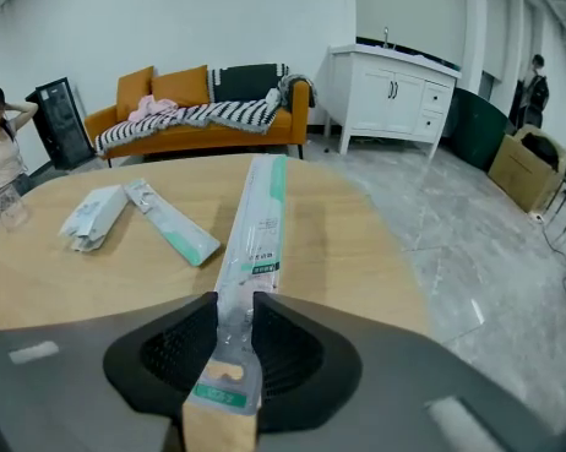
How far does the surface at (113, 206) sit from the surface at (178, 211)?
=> Taking depth into account, the surface at (178, 211) and the surface at (113, 206) are 11 centimeters apart.
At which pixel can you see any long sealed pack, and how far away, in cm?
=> (260, 216), 15 centimeters
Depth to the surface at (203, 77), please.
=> The surface at (203, 77) sits 113 centimeters from the camera.
